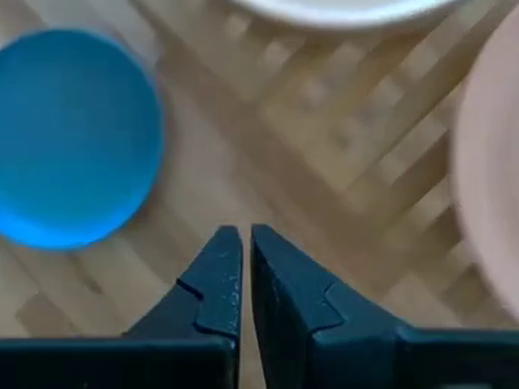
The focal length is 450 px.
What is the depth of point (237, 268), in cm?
8.0
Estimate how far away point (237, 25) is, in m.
0.236
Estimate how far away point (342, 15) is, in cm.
19.6
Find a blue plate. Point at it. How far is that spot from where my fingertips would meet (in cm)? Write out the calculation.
Where the fingertips would meet: pixel (246, 245), depth ≈ 10.9 cm
Blue plate: pixel (61, 121), depth ≈ 42.0 cm
Ahead = object depth − fingertip depth = 42.0 − 10.9 = 31.1 cm
Right of the fingertips ≈ -14.4 cm
Down from the fingertips ≈ -6.3 cm
Total distance = √(ahead² + right² + down²) = √(31.1² + (-14.4)² + (-6.3)²) = 34.8 cm
